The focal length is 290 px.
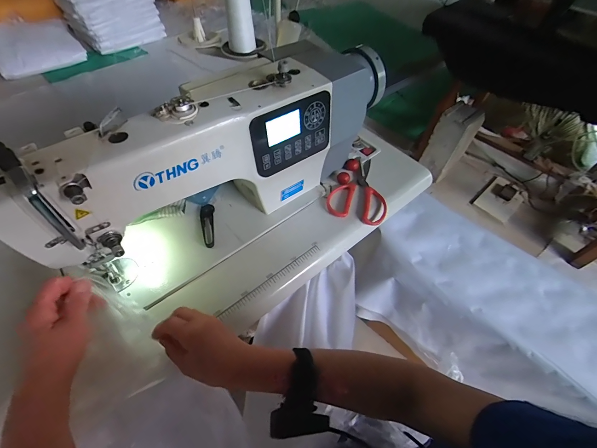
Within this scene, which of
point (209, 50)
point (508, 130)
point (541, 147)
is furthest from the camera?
point (508, 130)

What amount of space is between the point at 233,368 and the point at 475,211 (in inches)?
63.43

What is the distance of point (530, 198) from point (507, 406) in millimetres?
1611

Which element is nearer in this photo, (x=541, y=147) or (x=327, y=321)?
(x=327, y=321)

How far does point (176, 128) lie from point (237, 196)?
24.7 cm

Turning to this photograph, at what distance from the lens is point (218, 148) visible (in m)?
0.40

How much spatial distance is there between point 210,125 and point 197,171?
0.07 meters

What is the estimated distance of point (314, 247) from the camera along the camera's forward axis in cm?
53.9

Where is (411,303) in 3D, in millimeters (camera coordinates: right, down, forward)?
(315, 221, 817)

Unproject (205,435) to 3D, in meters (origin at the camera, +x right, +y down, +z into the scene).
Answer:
(-0.119, 0.270, 0.374)

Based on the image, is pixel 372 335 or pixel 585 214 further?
pixel 585 214

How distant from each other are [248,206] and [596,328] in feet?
2.75

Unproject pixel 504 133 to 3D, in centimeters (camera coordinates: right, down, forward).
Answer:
(123.2, -54.4, 175.2)

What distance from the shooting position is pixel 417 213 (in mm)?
882

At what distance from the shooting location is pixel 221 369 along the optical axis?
36.9 centimetres

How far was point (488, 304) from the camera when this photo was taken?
0.70m

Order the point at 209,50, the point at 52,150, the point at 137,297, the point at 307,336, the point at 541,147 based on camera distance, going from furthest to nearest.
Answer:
the point at 541,147, the point at 209,50, the point at 307,336, the point at 137,297, the point at 52,150

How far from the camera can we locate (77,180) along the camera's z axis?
0.31m

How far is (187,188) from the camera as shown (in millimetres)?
410

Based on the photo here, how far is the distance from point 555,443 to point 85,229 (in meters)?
0.51

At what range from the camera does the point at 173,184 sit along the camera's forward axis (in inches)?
15.39

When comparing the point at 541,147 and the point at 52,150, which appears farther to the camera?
the point at 541,147

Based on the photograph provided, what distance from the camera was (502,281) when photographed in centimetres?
72.4
